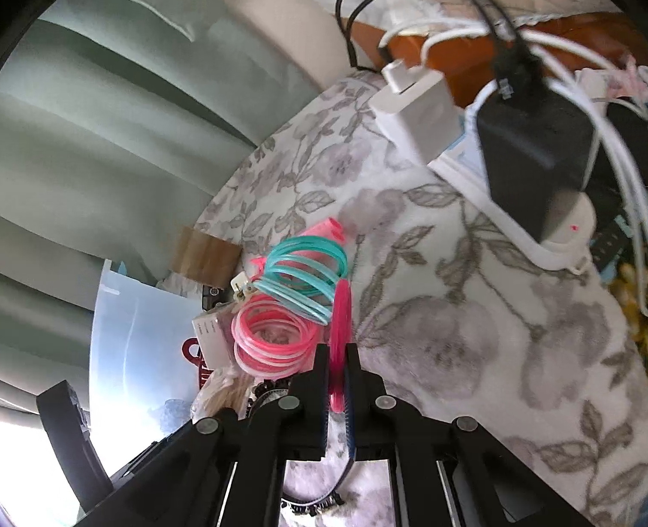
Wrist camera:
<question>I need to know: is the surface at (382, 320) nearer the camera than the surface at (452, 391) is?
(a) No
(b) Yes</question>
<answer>a</answer>
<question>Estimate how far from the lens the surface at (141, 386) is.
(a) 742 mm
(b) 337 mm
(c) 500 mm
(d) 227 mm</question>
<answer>d</answer>
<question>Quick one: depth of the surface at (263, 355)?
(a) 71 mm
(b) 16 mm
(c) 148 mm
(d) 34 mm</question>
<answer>c</answer>
